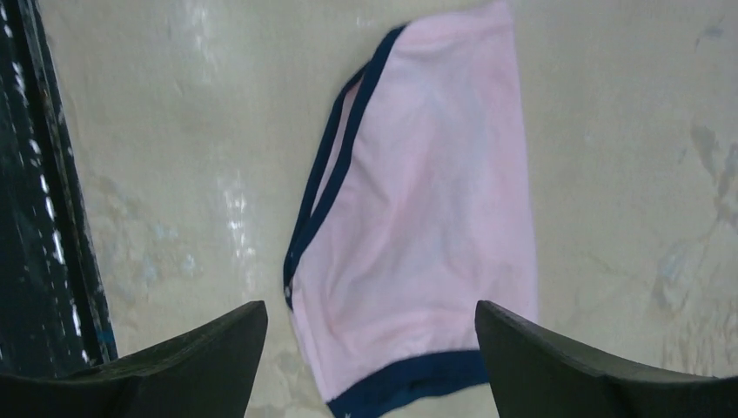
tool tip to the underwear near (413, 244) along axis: 2.9 inches.
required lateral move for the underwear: Right.
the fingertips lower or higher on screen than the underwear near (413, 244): Lower.
